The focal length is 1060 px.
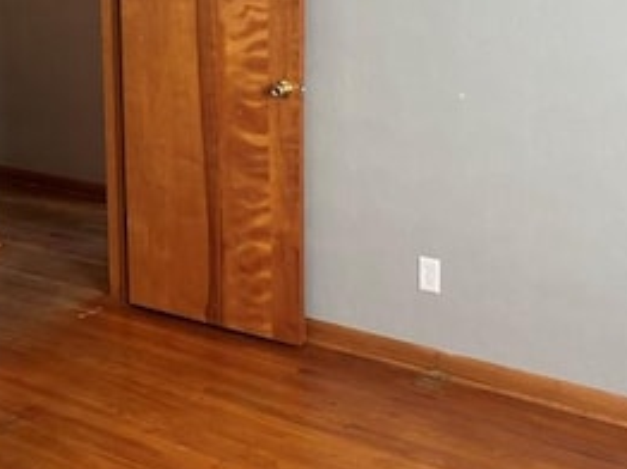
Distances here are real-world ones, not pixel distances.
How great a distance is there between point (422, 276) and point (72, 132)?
9.16 feet

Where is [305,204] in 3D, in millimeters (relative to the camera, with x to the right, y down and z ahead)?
(-34, -111, 3907)

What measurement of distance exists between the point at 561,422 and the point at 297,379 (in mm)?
836

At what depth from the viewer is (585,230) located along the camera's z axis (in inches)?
135

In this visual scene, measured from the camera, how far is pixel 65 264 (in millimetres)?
4782

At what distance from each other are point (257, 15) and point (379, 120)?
21.9 inches

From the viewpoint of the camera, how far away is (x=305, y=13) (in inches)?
146

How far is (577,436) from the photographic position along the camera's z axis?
341cm

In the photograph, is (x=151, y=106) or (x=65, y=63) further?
(x=65, y=63)

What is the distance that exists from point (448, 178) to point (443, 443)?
2.79 ft

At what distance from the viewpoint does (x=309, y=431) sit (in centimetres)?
336

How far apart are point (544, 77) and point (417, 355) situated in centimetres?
106

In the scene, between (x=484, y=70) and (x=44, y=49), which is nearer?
(x=484, y=70)

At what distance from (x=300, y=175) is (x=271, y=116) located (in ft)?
0.77

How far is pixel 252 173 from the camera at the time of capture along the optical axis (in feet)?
12.6

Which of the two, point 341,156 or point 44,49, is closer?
point 341,156

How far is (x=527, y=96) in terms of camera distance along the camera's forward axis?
341 cm

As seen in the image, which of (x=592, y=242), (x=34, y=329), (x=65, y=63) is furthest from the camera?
(x=65, y=63)

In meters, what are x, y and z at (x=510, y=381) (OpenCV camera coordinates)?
(0.62, 0.47, 3.66)

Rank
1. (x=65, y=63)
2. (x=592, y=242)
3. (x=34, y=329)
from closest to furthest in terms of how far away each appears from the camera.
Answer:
(x=592, y=242), (x=34, y=329), (x=65, y=63)

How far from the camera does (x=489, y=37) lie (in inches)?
135

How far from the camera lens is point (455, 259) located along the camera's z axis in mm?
3671

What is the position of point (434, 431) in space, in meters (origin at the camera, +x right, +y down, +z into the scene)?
(0.35, 0.59, 3.40)
